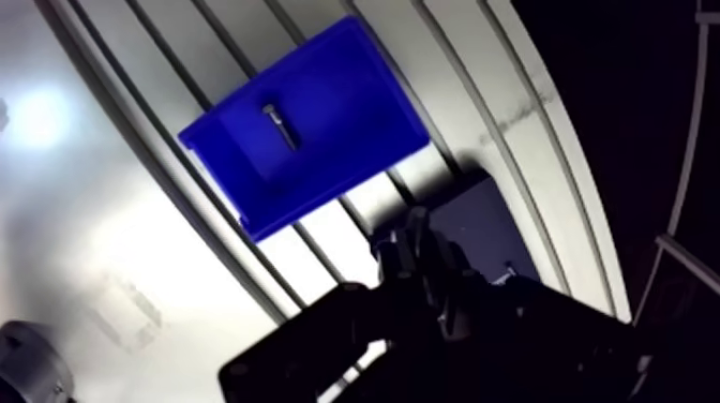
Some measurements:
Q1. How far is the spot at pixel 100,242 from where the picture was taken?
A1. 37.6cm

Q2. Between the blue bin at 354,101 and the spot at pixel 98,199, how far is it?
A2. 26.8cm

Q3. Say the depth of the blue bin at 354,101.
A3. 33.7cm

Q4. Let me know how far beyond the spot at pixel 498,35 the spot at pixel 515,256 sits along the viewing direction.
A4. 6.3cm

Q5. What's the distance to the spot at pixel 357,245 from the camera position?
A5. 38.8cm

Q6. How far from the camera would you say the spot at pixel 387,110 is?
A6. 33.7cm

